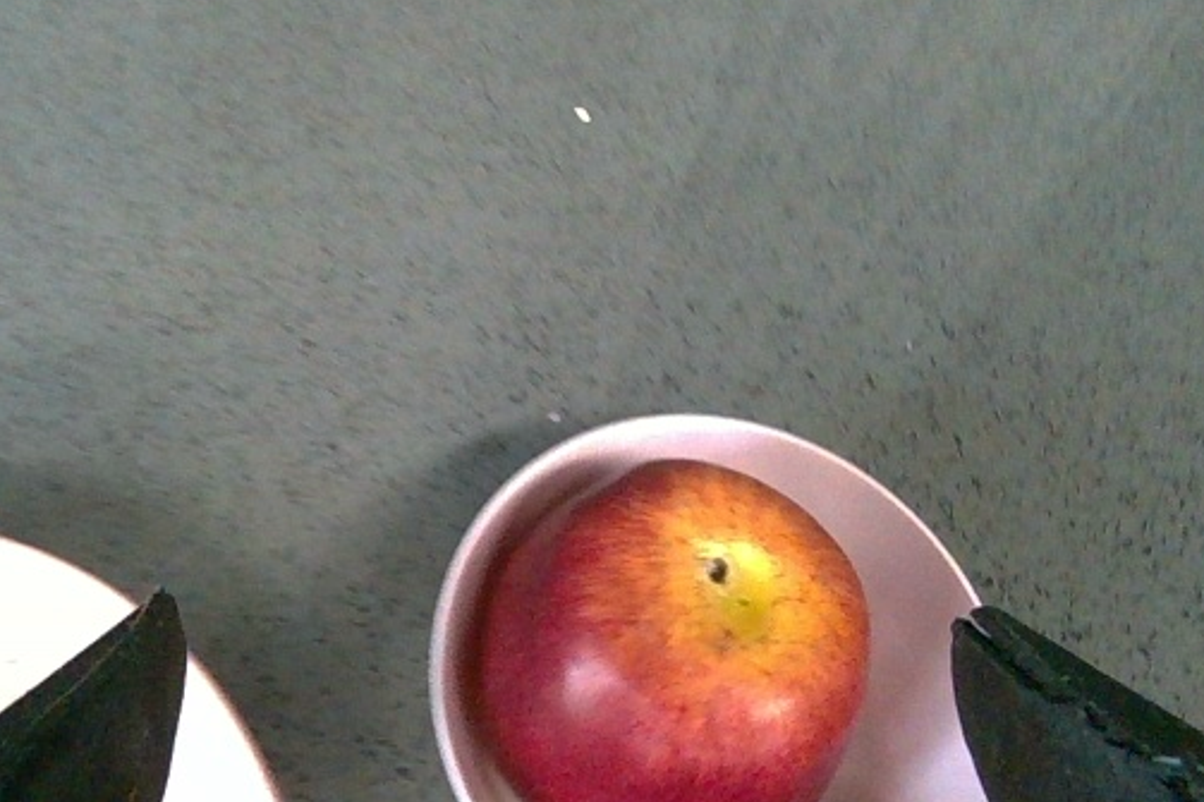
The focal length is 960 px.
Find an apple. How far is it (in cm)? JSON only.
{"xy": [669, 678], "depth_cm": 17.2}
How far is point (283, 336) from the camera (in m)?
0.291
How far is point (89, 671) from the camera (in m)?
0.086
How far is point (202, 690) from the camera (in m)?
0.203
